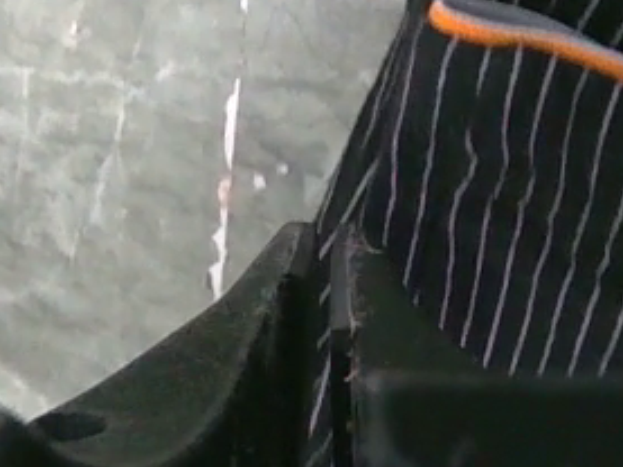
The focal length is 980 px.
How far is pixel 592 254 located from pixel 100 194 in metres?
0.146

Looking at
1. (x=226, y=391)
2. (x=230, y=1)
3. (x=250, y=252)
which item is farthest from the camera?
(x=250, y=252)

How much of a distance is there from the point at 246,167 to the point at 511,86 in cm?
8.8

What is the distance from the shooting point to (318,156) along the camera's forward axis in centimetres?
20.6

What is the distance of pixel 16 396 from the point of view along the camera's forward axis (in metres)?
0.355

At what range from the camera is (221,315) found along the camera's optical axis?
0.357ft

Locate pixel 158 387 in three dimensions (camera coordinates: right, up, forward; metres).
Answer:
(-0.013, -0.013, 0.088)

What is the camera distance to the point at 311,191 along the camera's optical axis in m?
0.213

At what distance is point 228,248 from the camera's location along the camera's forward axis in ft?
0.789

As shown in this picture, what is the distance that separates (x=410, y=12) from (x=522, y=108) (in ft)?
0.080

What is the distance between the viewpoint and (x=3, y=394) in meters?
0.360

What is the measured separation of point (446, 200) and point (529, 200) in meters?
0.016

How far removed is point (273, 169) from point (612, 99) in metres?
0.094

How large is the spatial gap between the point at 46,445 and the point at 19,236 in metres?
0.265

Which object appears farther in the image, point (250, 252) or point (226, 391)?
point (250, 252)

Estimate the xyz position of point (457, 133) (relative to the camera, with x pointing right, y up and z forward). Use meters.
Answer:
(0.024, 0.016, 0.158)

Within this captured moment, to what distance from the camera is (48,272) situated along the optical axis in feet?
0.974

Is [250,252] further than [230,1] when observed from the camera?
Yes

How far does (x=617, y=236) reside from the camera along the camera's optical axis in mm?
152

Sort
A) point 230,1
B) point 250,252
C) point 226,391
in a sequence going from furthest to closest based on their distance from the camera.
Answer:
1. point 250,252
2. point 230,1
3. point 226,391

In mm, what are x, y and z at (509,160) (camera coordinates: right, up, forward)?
(32, 12, 156)

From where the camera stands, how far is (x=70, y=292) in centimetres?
29.6
